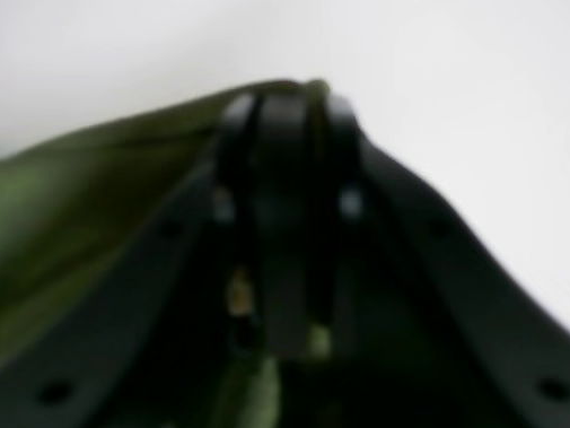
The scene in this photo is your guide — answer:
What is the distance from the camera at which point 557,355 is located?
63mm

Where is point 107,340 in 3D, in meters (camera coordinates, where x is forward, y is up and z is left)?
(0.067, -0.013, 0.019)

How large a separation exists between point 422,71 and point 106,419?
180 millimetres

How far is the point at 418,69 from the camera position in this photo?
21.2 cm

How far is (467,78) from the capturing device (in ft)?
0.696

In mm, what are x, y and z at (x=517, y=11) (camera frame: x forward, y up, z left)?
(205, 69, -80)

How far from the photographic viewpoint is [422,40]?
209 mm

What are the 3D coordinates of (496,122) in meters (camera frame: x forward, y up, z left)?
(0.216, 0.033, -0.075)

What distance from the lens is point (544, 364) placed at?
6.2 centimetres

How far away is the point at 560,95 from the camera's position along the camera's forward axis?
0.697 feet

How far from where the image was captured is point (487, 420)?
0.062m

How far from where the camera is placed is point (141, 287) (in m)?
0.075

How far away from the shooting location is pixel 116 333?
68mm
